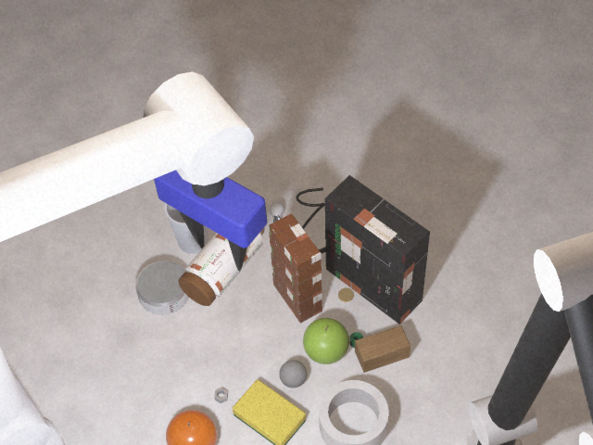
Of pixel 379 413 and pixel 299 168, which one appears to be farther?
pixel 299 168

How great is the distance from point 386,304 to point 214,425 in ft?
1.102

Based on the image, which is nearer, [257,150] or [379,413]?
[379,413]

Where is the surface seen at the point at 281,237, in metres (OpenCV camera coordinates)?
(-0.023, 0.023, 1.896)

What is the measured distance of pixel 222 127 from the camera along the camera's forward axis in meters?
1.509

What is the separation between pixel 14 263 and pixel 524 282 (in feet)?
2.750

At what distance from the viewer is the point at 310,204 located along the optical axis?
7.014 feet

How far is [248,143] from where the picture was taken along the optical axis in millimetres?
1561

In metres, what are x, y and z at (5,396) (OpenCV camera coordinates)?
(-0.383, 0.228, 1.664)

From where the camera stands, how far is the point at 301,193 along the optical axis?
7.059ft

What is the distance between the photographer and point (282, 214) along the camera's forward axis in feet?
6.953

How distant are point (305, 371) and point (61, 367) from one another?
38.6cm

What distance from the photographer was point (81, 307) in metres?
2.047

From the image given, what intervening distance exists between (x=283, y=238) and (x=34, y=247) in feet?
1.542

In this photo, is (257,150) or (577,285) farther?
(257,150)

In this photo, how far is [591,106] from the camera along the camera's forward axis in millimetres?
2241

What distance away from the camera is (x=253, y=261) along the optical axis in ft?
6.839

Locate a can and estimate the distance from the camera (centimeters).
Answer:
[160, 287], 202.2 centimeters
